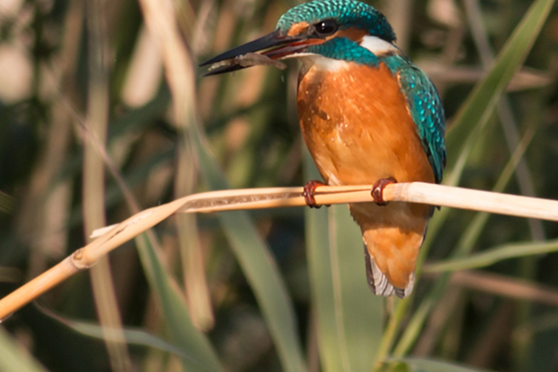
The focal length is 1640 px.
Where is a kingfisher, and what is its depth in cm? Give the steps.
Pixel: (360, 121)
Opposite edges: (309, 4), (411, 289)
Apparent size = √((411 − 309)² + (289 − 4)²) = 303 px
Real size ≈ 11.5 cm
Depth = focal length × real size / apparent size = 1640 × 11.5 / 303 = 62.2 cm
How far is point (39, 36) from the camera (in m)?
0.86
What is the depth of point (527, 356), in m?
0.83
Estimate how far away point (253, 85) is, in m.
0.80
